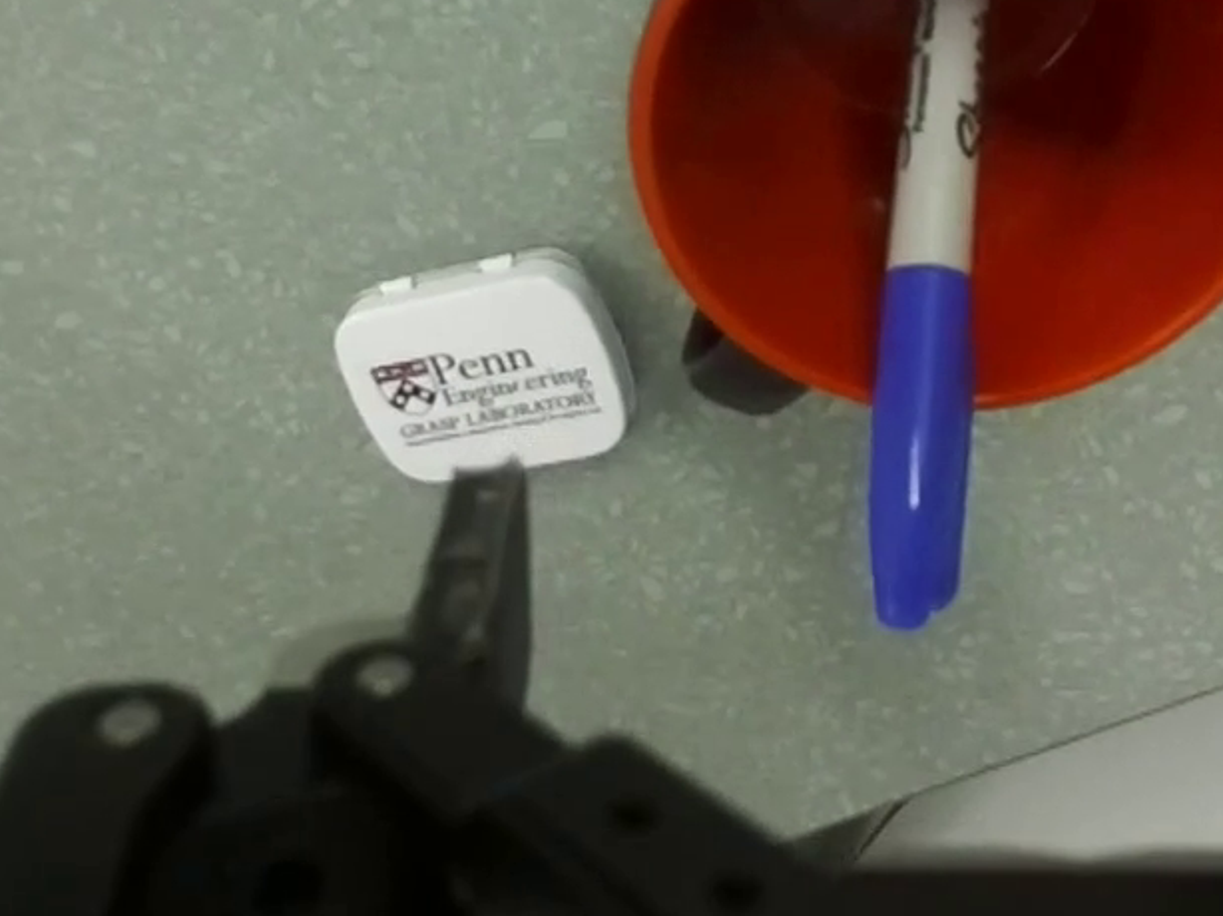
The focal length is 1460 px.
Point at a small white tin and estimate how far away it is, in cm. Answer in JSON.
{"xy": [489, 365], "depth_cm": 31.5}
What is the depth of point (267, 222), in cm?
31.8
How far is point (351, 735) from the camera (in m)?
0.109
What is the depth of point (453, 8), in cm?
28.5
